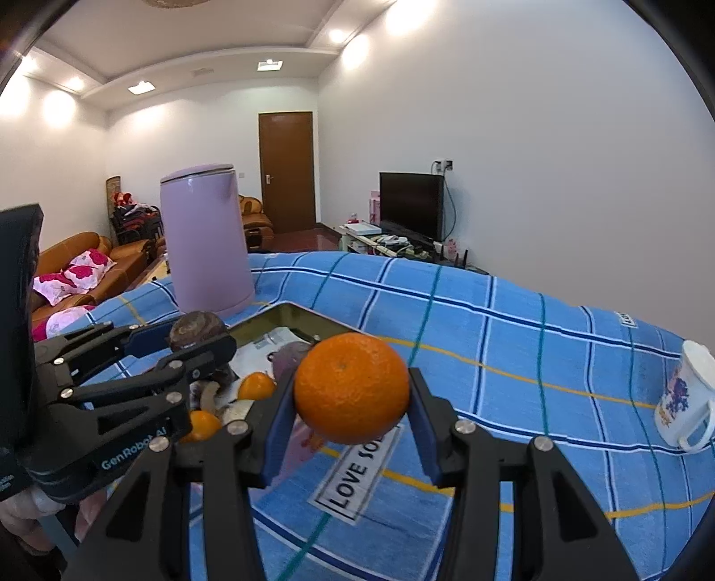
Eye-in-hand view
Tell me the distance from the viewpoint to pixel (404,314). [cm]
34.7 cm
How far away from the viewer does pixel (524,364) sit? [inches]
10.5 in
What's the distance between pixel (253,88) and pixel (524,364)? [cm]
486.3 cm
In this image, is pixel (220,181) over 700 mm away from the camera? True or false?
false
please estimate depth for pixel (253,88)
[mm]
3128 mm
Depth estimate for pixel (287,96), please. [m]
3.408 m
